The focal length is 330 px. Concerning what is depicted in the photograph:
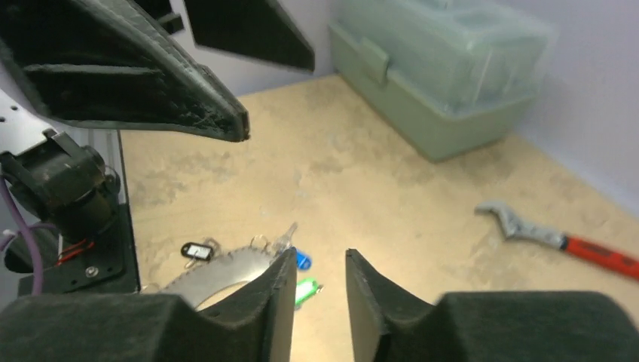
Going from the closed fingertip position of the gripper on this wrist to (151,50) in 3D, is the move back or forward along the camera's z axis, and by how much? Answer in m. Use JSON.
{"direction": "back", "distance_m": 0.042}

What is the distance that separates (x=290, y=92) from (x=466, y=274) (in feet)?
1.716

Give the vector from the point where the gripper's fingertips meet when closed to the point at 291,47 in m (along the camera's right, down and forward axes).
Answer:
(-0.014, -0.091, 0.006)

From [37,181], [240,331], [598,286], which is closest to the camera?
[240,331]

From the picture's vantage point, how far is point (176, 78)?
10.9 cm

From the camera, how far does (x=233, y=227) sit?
480 mm

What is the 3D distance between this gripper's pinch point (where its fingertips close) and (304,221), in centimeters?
34.5

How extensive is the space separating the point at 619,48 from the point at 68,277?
2.760 ft

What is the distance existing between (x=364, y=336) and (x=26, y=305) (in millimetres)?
68

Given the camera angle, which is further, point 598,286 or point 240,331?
point 598,286

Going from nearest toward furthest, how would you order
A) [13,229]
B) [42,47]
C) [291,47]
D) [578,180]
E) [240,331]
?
[240,331]
[42,47]
[291,47]
[13,229]
[578,180]

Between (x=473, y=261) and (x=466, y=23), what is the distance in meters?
0.353

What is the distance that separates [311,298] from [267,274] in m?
0.323

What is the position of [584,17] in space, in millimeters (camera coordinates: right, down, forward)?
(416, -270, 520)

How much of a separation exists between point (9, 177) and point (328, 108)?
51.7cm

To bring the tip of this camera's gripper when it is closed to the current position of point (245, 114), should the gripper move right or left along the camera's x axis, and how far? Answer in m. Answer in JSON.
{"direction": "left", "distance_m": 0.027}

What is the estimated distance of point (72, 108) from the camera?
0.131 metres

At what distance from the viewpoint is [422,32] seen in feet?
1.674

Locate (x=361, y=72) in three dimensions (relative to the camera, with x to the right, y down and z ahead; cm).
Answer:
(7.4, -23.7, 68.2)

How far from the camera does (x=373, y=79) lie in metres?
0.647

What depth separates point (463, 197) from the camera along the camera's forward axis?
532 mm

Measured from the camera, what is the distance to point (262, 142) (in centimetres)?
61.6

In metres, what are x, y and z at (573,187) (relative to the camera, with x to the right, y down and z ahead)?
(0.426, 0.003, 0.557)

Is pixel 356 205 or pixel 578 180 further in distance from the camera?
pixel 578 180

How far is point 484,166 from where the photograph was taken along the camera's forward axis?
586 mm

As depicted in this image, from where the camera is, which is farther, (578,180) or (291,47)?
(578,180)

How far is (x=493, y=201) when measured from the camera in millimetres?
507
